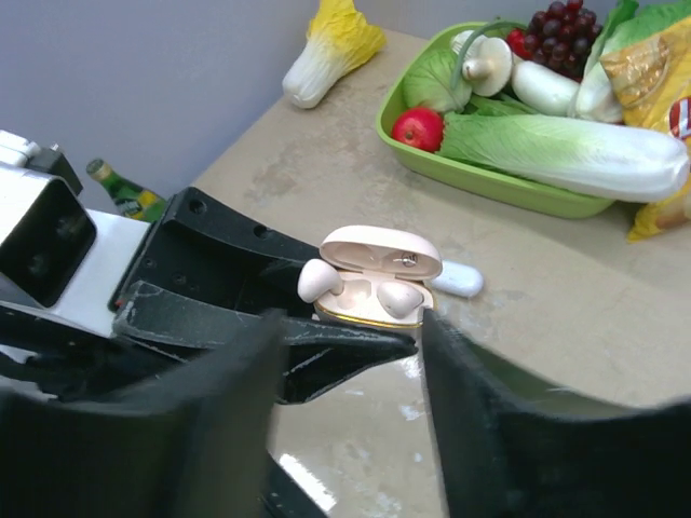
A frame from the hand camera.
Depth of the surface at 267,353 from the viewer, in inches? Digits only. 3.9
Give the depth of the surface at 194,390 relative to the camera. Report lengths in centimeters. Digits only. 7.7
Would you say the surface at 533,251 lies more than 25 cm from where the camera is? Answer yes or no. Yes.
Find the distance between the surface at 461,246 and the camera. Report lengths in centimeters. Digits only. 56.6
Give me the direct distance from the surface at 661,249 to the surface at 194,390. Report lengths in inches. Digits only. 22.7
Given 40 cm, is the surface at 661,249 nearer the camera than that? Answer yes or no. No.
